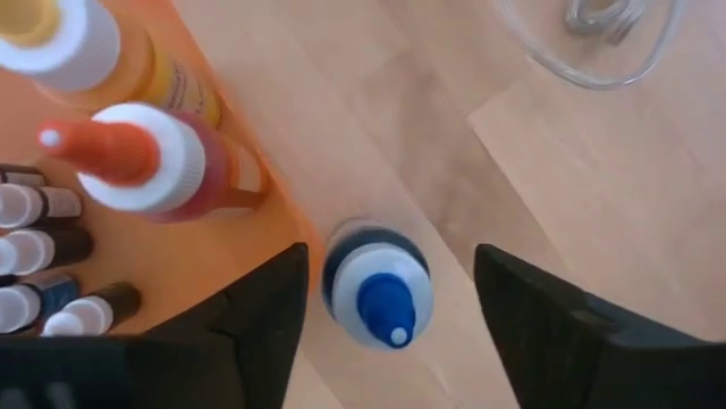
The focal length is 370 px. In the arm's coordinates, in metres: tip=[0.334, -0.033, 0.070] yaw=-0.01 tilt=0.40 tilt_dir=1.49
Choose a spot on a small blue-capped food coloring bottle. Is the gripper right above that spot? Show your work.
Small blue-capped food coloring bottle: pixel (378, 284)
Going straight down, the gripper lands at: (398, 268)
Offset right in the image ~ -0.007 m
Offset up in the image ~ -0.001 m
Image right, in the arm's axes = (cos(yaw), sin(yaw)) = (cos(-0.01), sin(-0.01)) = (1.000, -0.010)
Image up, in the arm's axes = (-sin(yaw), cos(yaw)) = (0.010, 1.000)
Move = offset right * image right + offset up * image up = -0.007 * (1.000, -0.010) + (-0.001) * (0.010, 1.000) = (-0.007, -0.001) m
New position = tip + move = (0.334, -0.033) + (-0.007, -0.001) = (0.327, -0.034) m
Length of the move = sqrt((-0.007)**2 + (-0.001)**2) = 0.007 m
Lined up (within 0.02 m)? 0.007 < 0.02, so yes
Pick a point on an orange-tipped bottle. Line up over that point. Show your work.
Orange-tipped bottle: pixel (146, 159)
Going straight down, the gripper lands at: (398, 268)
Offset right in the image ~ -0.061 m
Offset up in the image ~ 0.028 m
Image right, in the arm's axes = (cos(yaw), sin(yaw)) = (cos(-0.01), sin(-0.01)) = (1.000, -0.010)
Image up, in the arm's axes = (-sin(yaw), cos(yaw)) = (0.010, 1.000)
Move = offset right * image right + offset up * image up = -0.061 * (1.000, -0.010) + 0.028 * (0.010, 1.000) = (-0.061, 0.029) m
New position = tip + move = (0.334, -0.033) + (-0.061, 0.029) = (0.273, -0.004) m
Length of the move = sqrt((-0.061)**2 + 0.029**2) = 0.068 m
Lined up before moving (within 0.02 m)? 0.068 >= 0.02, so no
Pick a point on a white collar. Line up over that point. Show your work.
White collar: pixel (79, 44)
Going straight down, the gripper lands at: (398, 268)
Offset right in the image ~ -0.081 m
Offset up in the image ~ 0.057 m
Image right, in the arm's axes = (cos(yaw), sin(yaw)) = (cos(-0.01), sin(-0.01)) = (1.000, -0.010)
Image up, in the arm's axes = (-sin(yaw), cos(yaw)) = (0.010, 1.000)
Move = offset right * image right + offset up * image up = -0.081 * (1.000, -0.010) + 0.057 * (0.010, 1.000) = (-0.080, 0.058) m
New position = tip + move = (0.334, -0.033) + (-0.080, 0.058) = (0.254, 0.025) m
Length of the move = sqrt((-0.080)**2 + 0.058**2) = 0.099 m
Lined up before moving (within 0.02 m)? 0.099 >= 0.02, so no
